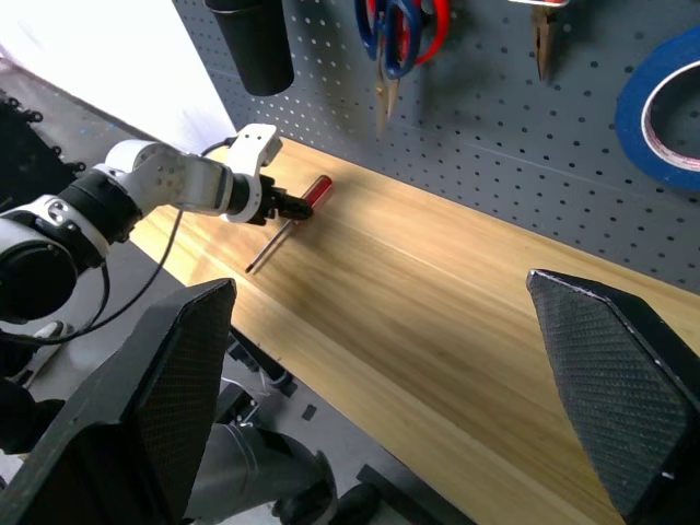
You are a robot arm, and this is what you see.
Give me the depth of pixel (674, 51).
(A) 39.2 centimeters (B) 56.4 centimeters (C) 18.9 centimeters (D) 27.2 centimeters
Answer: D
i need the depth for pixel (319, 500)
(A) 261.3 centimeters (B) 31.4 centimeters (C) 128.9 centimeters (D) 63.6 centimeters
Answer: D
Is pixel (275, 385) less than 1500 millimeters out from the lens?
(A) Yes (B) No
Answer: A
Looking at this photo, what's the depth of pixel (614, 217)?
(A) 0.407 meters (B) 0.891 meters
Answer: A
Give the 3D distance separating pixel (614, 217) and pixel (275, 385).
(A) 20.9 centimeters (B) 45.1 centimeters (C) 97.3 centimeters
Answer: C
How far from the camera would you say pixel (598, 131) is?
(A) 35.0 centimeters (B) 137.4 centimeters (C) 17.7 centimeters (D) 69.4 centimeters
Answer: A
